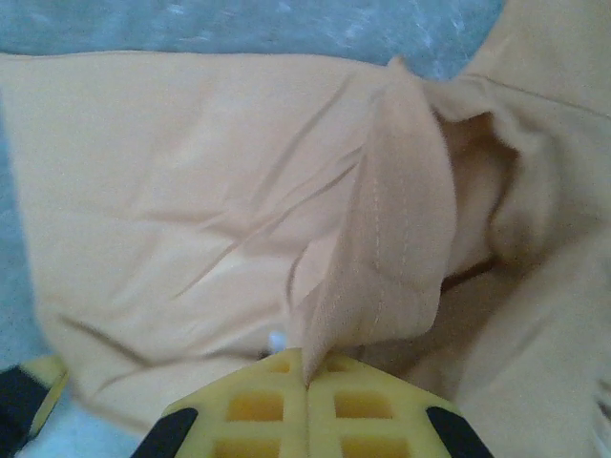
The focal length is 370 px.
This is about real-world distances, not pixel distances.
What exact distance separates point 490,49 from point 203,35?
0.485 feet

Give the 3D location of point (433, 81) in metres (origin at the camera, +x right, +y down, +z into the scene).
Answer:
(0.050, -0.058, 0.149)

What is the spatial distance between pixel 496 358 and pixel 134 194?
0.25 meters

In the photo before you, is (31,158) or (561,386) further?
(31,158)

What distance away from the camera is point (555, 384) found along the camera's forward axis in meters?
0.14

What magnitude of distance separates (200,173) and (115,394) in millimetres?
239

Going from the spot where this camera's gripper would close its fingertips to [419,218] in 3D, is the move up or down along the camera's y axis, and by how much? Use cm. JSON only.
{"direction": "up", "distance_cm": 3.7}

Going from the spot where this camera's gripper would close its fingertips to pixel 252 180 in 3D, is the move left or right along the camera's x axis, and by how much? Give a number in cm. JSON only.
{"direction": "left", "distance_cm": 3.3}

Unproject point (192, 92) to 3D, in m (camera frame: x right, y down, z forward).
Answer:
(-0.069, -0.079, 0.219)

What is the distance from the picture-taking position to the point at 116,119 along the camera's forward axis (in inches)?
10.22

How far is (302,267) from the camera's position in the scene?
20.8cm

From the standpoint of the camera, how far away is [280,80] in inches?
7.42

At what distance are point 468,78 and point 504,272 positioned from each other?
3.14 inches

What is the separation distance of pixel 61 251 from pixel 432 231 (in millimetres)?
356

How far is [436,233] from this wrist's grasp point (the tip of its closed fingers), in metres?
0.06

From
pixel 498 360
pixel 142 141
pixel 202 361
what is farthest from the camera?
pixel 202 361

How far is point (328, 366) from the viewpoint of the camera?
0.264 feet

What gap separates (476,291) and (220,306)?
0.16m

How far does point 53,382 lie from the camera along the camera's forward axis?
0.35 m

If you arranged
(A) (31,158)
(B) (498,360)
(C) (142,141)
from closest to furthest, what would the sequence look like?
1. (B) (498,360)
2. (C) (142,141)
3. (A) (31,158)

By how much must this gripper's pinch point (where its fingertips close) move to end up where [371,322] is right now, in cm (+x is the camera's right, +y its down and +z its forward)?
(1.6, -1.0, 0.4)

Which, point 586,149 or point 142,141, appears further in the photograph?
point 142,141

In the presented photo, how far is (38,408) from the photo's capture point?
1.067ft

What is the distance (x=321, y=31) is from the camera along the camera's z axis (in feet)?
0.56

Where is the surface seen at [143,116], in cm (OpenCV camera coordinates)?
(-11.0, -7.2, 24.5)

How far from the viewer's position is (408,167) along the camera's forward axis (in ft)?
0.38
